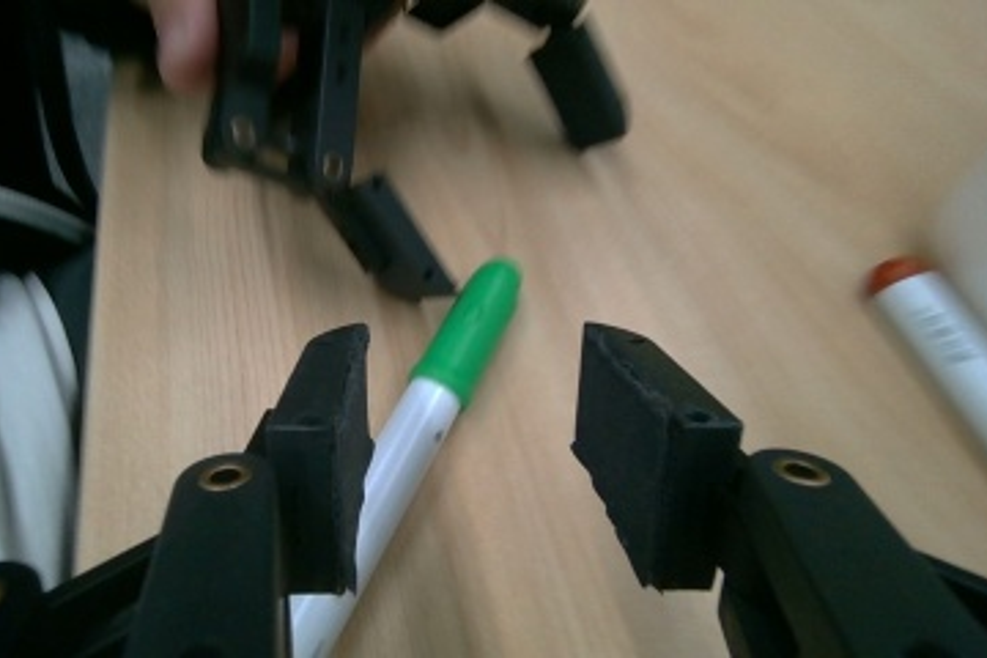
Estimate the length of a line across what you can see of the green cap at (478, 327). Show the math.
Real size ≈ 1.5 cm
Edge pixels: (449, 311), (497, 339)
Apparent size = sqrt((497 - 449)^2 + (339 - 311)^2) = 56 px
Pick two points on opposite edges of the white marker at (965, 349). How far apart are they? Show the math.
Real size ≈ 1.7 cm
Edge pixels: (933, 374), (985, 335)
Apparent size = sqrt((985 - 933)^2 + (374 - 335)^2) = 65 px
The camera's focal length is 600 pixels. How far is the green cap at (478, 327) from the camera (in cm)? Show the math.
Distance = focal length * real size / apparent size = 600 * 1.5 / 56 = 16.1 cm
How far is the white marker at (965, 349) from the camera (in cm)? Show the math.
Distance = focal length * real size / apparent size = 600 * 1.7 / 65 = 15.7 cm
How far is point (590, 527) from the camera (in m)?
0.145
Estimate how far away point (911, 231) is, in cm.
20.3
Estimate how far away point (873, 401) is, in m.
0.166
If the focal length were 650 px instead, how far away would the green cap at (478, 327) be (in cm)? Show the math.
Distance = focal length * real size / apparent size = 650 * 1.5 / 56 = 17.4 cm
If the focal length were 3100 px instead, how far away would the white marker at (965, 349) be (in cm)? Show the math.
Distance = focal length * real size / apparent size = 3100 * 1.7 / 65 = 81.1 cm
